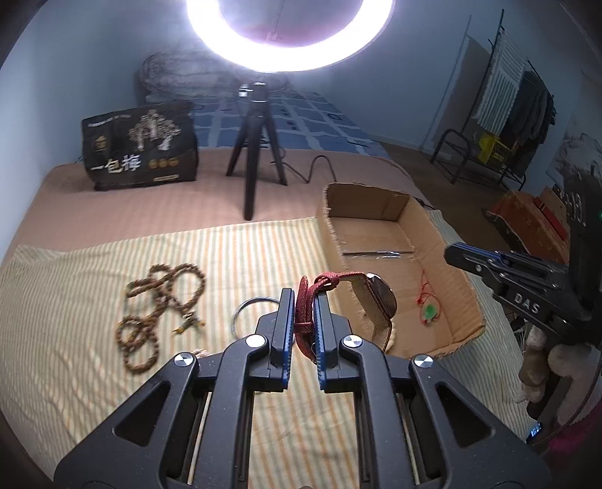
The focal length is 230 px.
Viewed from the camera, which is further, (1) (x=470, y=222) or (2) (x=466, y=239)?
(1) (x=470, y=222)

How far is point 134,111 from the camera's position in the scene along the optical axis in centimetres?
26.7

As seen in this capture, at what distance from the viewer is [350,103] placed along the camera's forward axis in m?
1.535

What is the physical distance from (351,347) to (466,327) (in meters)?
0.265

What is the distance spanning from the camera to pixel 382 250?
34.1 cm

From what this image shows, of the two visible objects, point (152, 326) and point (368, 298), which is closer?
point (368, 298)

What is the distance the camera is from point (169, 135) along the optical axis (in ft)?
1.048

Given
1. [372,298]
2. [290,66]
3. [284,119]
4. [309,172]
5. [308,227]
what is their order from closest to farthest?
[372,298] → [290,66] → [308,227] → [309,172] → [284,119]

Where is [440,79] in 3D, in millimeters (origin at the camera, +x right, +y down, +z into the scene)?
(1193, -1360, 1388)

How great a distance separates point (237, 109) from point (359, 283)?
2.914ft

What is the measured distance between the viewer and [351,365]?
0.070m

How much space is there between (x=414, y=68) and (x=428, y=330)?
1964mm

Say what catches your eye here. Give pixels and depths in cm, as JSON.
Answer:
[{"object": "wristwatch", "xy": [380, 301], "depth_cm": 12.1}, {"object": "black bag", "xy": [141, 151], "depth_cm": 31.5}, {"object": "cardboard box", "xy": [457, 278], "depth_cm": 26.7}, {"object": "tripod", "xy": [252, 166], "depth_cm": 32.7}]

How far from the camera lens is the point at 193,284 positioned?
0.250 metres

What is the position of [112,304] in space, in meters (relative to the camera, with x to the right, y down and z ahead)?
(-0.226, 0.080, 0.200)

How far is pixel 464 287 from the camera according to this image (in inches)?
9.93

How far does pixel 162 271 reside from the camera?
0.821 ft

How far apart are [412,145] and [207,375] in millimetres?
2314
